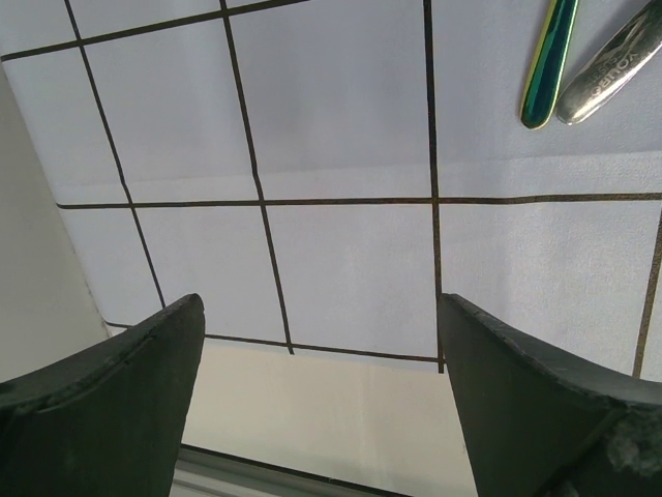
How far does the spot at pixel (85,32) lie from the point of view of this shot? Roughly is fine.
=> 0.21m
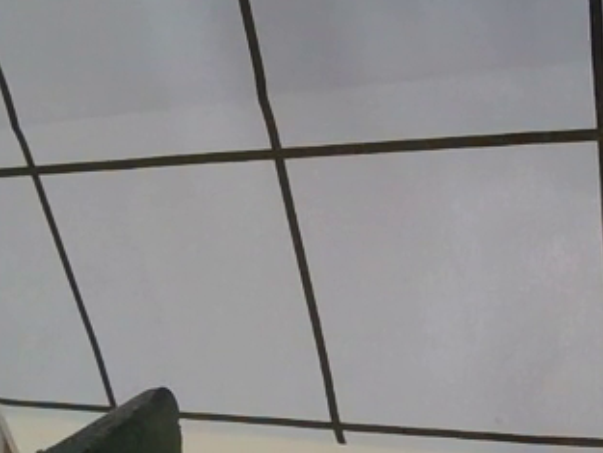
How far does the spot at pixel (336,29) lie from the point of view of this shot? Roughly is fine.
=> 0.20m
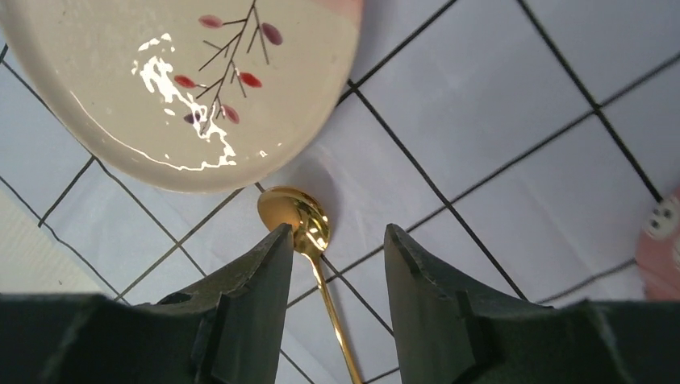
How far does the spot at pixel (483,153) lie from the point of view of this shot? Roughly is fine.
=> 0.18m
